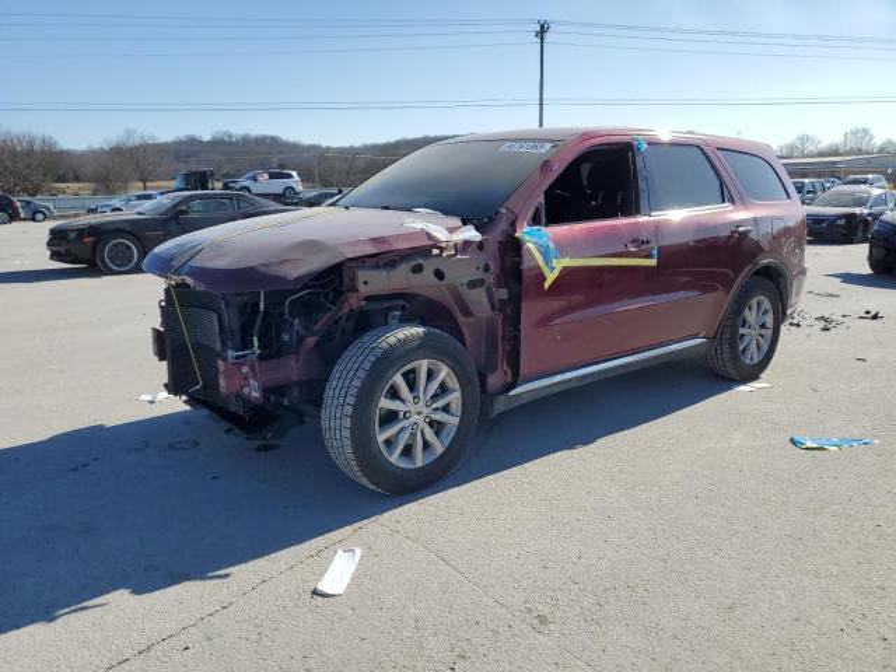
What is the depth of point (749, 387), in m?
5.684
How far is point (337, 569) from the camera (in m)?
2.992
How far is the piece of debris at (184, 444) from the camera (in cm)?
443.4
